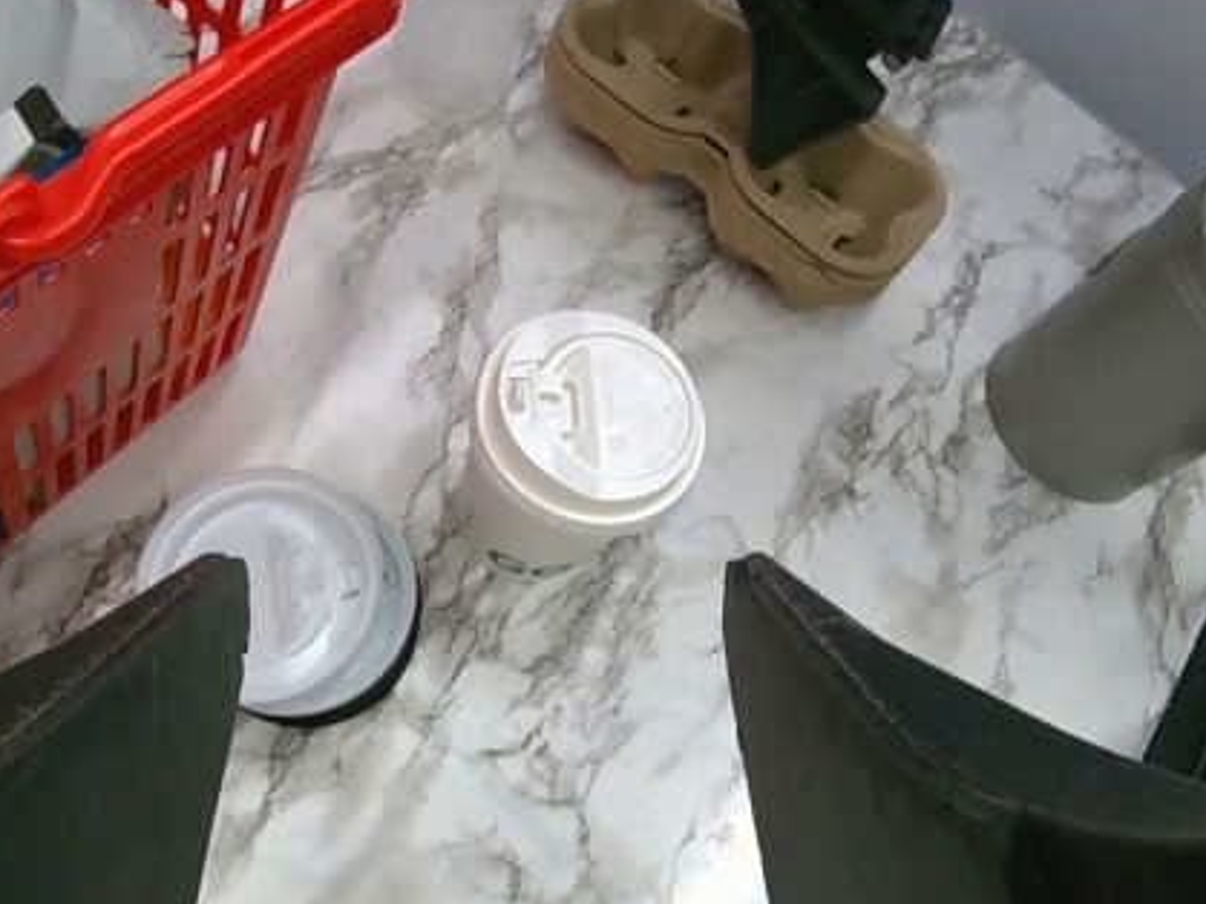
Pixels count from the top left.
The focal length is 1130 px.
**Is the loose lid's pixel x-coordinate less than half the image width?**
yes

**In a left-right flipped copy of this picture, which side would the takeout coffee be on relative to the loose lid, right or left?**
left

**Would someone who claims the red basket @ <177, 165> lies left of the image centre be mistaken?**
no

**Turn the image upside down: which of the takeout coffee or the loose lid would now appear lower?**
the takeout coffee

**Would it be wrong to say the part of the red basket @ <177, 165> is in the right half of the picture?**
yes

